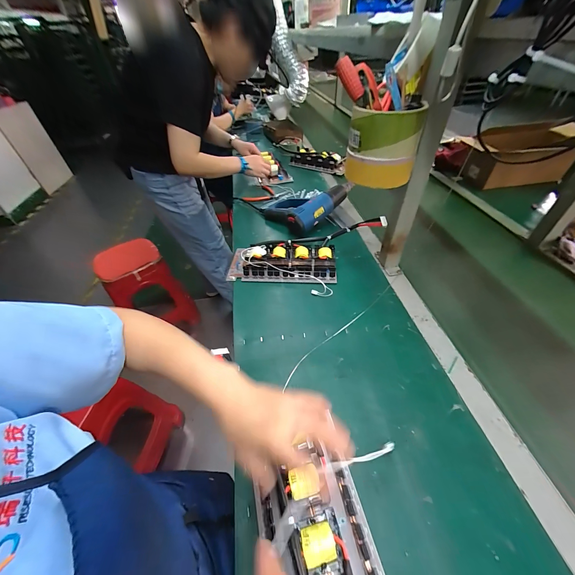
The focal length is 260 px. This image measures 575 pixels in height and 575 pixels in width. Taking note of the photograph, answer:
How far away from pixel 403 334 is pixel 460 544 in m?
0.313

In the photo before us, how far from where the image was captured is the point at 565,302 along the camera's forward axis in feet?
1.935

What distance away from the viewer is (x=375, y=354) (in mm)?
512

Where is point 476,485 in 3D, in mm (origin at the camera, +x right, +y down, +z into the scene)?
(264, 278, 360)

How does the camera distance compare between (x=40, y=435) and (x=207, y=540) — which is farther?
(x=207, y=540)

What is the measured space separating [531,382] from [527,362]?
4.1 centimetres

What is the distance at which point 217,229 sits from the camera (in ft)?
3.746

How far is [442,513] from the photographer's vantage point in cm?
34.2

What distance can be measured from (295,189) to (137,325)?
0.873m

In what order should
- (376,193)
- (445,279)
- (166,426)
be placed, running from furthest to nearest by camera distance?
(166,426), (376,193), (445,279)

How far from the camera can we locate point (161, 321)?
0.346m

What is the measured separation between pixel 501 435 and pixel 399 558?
236mm

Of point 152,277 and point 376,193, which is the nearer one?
point 376,193

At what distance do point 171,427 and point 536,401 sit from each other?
120.4 cm

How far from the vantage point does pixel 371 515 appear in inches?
13.92

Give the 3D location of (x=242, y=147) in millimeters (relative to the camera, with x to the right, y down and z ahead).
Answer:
(-178, -550, 1014)

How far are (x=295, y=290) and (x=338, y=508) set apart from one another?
41.9 cm

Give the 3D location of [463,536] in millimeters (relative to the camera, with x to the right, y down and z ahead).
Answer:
(223, 315, 326)

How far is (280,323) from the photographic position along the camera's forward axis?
576 mm

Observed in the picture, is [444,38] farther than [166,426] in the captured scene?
No

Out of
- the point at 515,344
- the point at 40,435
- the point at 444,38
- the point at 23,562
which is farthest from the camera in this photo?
the point at 515,344

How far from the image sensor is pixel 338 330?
0.549 meters

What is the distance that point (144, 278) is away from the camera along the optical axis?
1.181m
